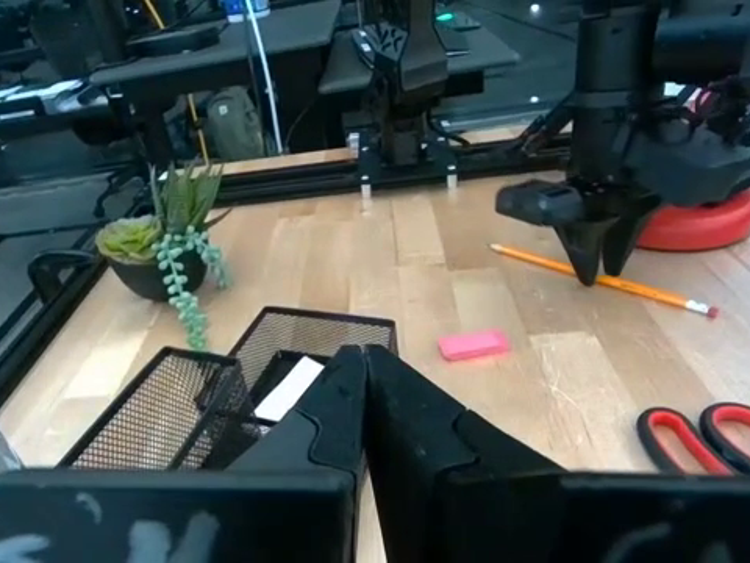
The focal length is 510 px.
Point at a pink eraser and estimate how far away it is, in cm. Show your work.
Location: (461, 346)
Opposite edges: (439, 349), (506, 341)
Apparent size = sqrt((506 - 439)^2 + (349 - 341)^2) = 67 px
True size ≈ 5.0 cm
Distance = focal length * true size / apparent size = 510 * 5.0 / 67 = 38.1 cm
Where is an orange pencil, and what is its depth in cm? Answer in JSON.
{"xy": [622, 283], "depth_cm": 41.1}
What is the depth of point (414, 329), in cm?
41.4
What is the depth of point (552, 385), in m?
0.343
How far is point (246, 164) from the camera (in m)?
0.779
